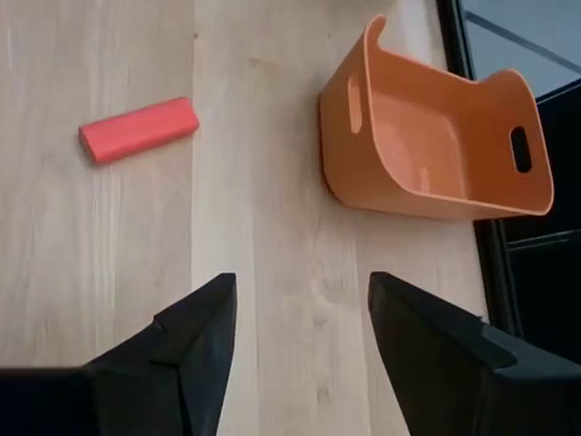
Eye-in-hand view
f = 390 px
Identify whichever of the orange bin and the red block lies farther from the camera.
The orange bin
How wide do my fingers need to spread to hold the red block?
About 2.6 cm
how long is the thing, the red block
About 7.5 cm
